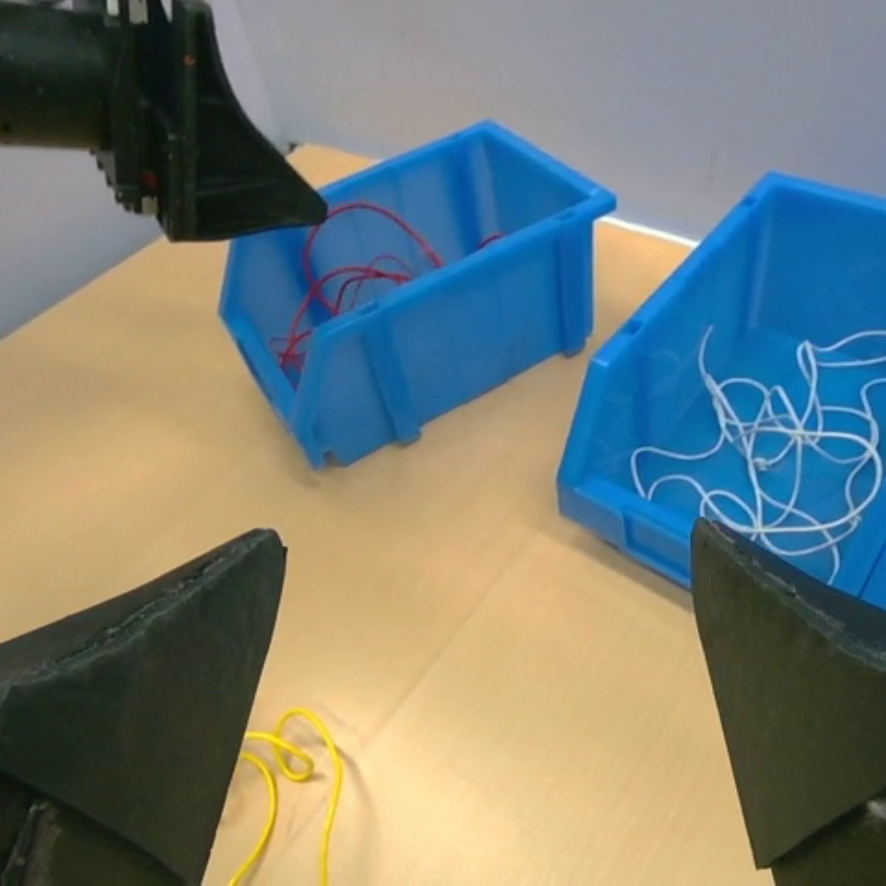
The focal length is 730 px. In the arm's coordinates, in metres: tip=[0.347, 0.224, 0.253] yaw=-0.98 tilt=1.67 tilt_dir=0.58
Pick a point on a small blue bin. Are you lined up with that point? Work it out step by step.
Small blue bin: pixel (525, 299)
Spot straight below the gripper: (559, 872)
Offset right in the picture ≈ -0.001 m
Offset up in the picture ≈ 0.305 m
Picture right, in the arm's axes = (cos(yaw), sin(yaw)) = (cos(-0.98), sin(-0.98)) = (0.557, -0.830)
Picture up, in the arm's axes = (-sin(yaw), cos(yaw)) = (0.830, 0.557)
Move = offset right × picture right + offset up × picture up = -0.001 × (0.557, -0.830) + 0.305 × (0.830, 0.557) = (0.253, 0.171) m
Target = tip + move = (0.347, 0.224) + (0.253, 0.171) = (0.600, 0.395) m
Length of the move = √(0.253² + 0.171²) = 0.305 m
Lined up (within 0.02 m)? 0.305 ≥ 0.02, so no
